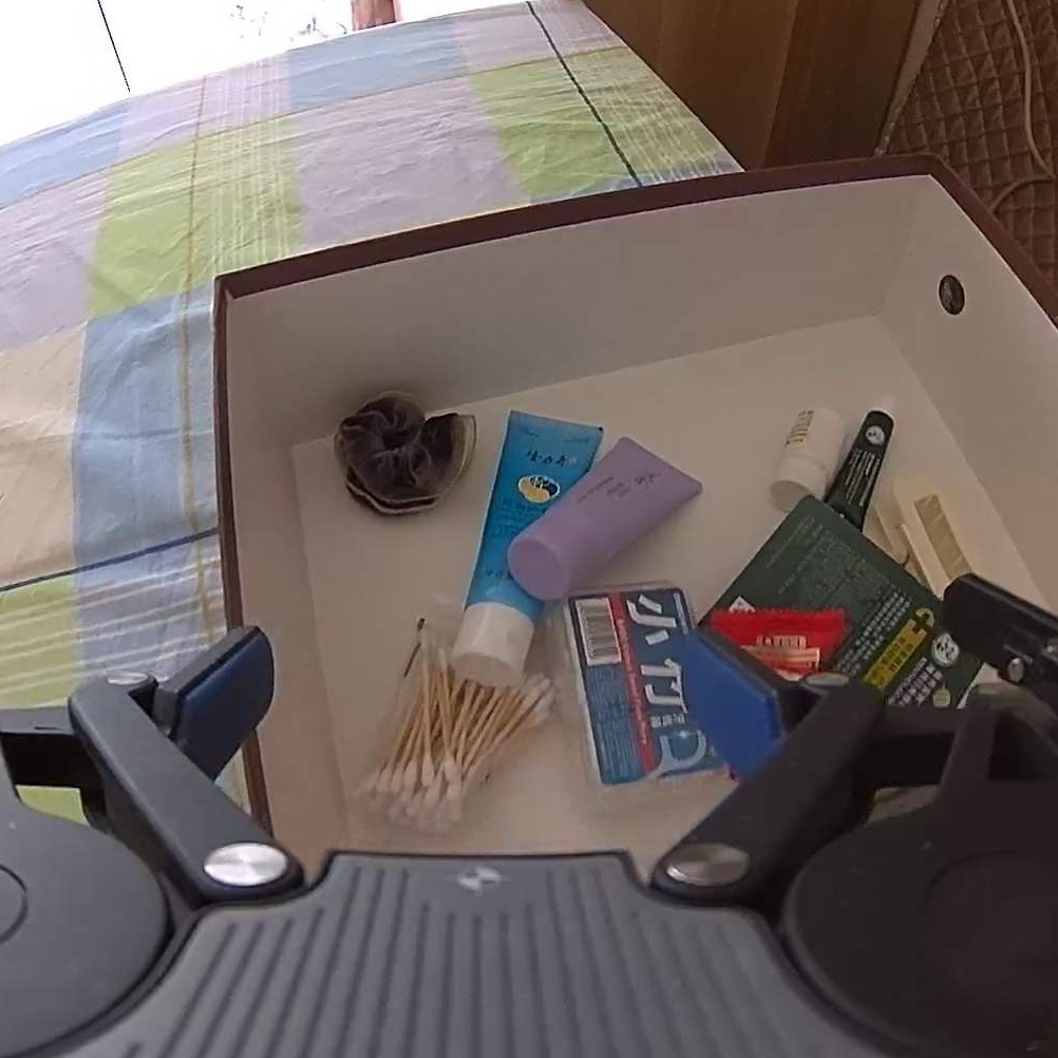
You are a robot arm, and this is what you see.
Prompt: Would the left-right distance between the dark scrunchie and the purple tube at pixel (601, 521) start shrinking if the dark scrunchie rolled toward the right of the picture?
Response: Yes

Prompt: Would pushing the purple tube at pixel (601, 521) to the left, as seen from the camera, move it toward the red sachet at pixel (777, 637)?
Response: No

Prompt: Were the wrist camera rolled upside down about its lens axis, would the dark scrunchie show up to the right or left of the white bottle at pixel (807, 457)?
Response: Right

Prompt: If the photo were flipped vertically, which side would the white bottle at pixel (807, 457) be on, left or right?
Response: Right

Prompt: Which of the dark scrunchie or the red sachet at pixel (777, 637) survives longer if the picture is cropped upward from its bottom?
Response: The dark scrunchie

